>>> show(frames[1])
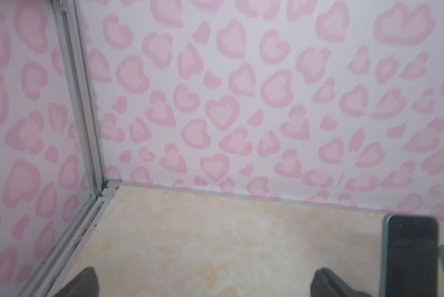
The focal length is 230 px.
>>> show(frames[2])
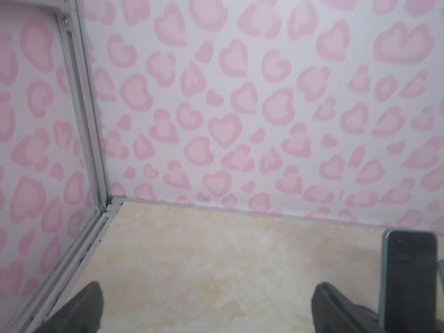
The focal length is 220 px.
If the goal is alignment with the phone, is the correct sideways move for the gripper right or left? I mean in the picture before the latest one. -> right
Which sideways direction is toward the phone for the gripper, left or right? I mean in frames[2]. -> right
